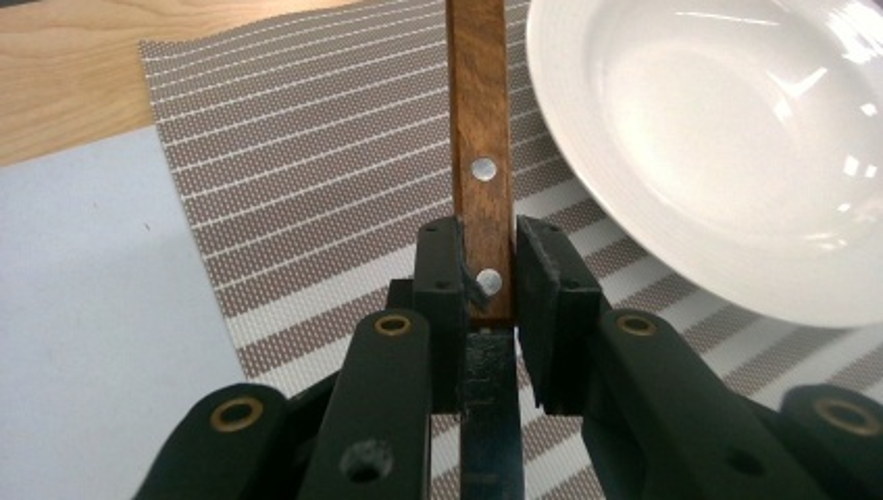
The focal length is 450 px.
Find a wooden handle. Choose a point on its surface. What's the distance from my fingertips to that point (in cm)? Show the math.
Where the fingertips would meet: at (482, 258), depth: about 11.2 cm
Wooden handle: at (480, 126), depth: about 10.1 cm
Ahead = object depth - fingertip depth = 10.1 - 11.2 = -1.1 cm
Right of the fingertips: about -0.1 cm
Down from the fingertips: about -3.0 cm
Straight-line distance = sqrt(ahead^2 + right^2 + down^2) = sqrt((-1.1)^2 + (-0.1)^2 + (-3.0)^2) = 3.2 cm
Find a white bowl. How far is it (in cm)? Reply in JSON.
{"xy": [729, 134], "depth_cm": 22.3}
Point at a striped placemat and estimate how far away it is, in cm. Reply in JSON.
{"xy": [313, 157], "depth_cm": 18.8}
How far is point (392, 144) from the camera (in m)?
0.20
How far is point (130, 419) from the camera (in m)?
0.14
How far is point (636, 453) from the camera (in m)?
0.06
